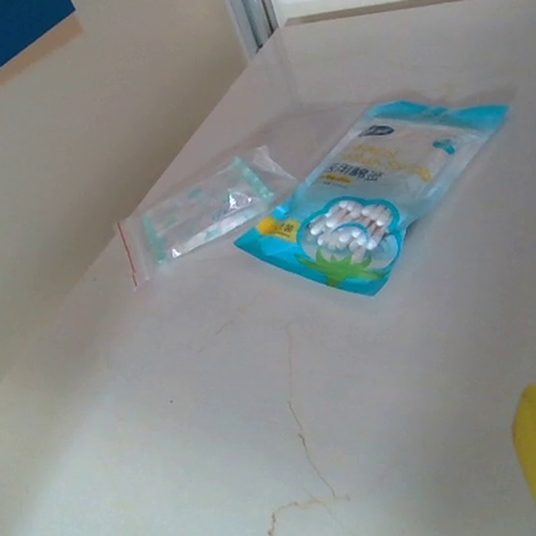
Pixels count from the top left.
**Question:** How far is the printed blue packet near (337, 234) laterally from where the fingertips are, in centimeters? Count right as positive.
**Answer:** 5.0

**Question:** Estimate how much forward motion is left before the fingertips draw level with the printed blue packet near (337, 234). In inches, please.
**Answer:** 7.4

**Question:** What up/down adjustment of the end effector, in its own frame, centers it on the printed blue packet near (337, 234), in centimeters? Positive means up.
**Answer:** -6.1

